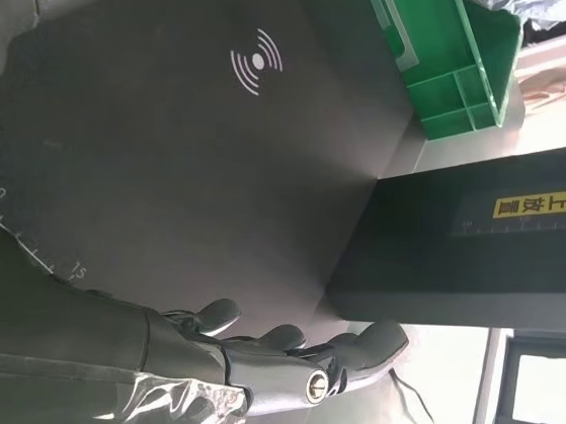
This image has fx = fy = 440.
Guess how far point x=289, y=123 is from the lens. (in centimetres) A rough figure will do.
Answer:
34 centimetres.
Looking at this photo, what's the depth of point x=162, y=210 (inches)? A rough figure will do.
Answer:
9 inches.
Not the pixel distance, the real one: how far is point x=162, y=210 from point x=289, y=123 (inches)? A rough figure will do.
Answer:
5 inches.
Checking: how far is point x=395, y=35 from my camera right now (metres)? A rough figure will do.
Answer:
0.49 metres.
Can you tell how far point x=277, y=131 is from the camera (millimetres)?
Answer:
325 millimetres.
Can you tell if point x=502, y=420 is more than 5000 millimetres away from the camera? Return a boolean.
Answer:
False
